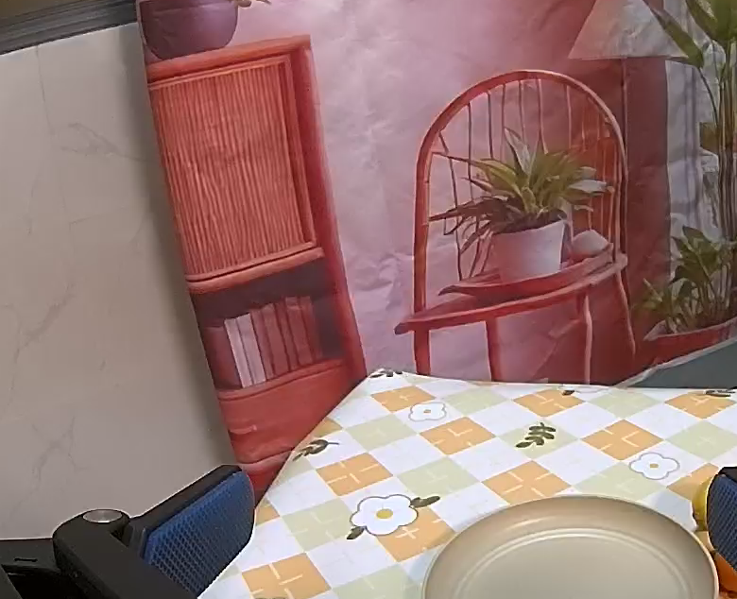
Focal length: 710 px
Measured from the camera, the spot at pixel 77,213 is 111.0 centimetres away.
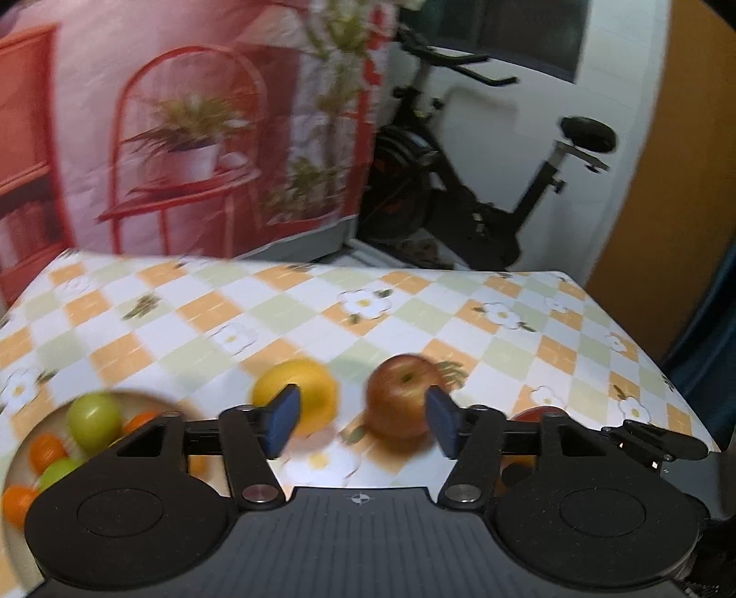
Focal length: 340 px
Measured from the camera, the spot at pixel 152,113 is 52.4 centimetres away.
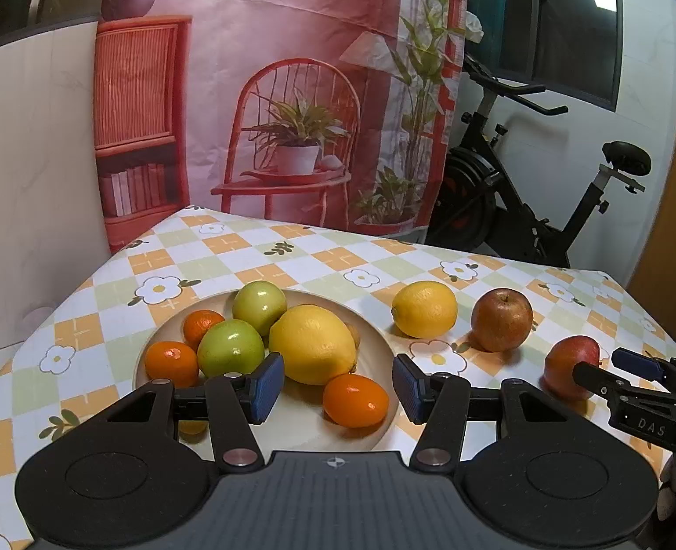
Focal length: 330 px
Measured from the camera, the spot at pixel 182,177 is 67.1 centimetres away.
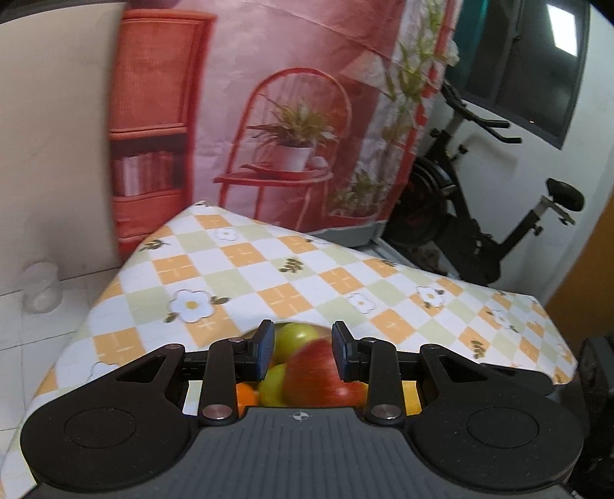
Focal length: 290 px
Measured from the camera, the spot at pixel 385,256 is 146.0 centimetres away.
